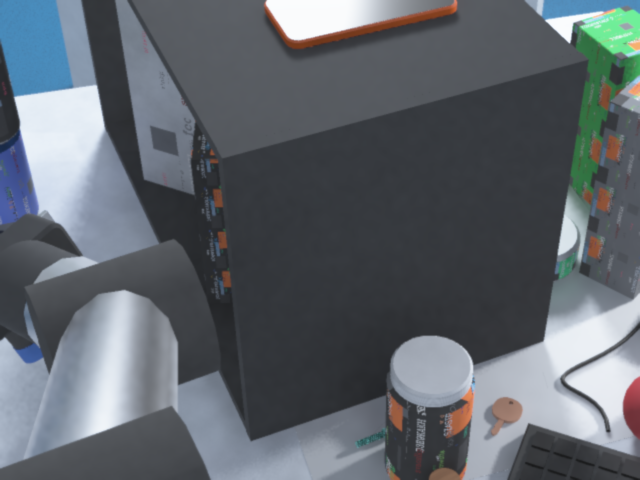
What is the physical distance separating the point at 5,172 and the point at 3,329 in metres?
0.326

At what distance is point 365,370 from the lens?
100.7 centimetres

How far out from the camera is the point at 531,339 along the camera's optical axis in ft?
3.529

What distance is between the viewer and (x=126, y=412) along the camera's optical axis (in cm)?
54.3

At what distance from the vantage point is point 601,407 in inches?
40.18

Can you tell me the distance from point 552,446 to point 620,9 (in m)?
0.459

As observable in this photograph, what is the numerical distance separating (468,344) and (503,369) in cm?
4.6

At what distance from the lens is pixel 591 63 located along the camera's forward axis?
114.3cm

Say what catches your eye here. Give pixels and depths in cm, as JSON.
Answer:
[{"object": "jar", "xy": [428, 408], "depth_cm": 88.4}]

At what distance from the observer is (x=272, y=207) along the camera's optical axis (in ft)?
2.765

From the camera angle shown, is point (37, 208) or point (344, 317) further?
point (37, 208)

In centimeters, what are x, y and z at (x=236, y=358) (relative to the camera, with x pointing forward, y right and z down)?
(106.3, -7.7, 10.9)

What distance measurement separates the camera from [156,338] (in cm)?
67.5

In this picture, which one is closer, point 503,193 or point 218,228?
point 503,193

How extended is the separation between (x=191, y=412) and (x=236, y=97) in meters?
0.321

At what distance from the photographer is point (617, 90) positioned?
44.19 inches

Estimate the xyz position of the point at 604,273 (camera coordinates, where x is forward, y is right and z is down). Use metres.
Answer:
(1.128, 0.277, 0.033)

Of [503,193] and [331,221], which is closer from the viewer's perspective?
[331,221]
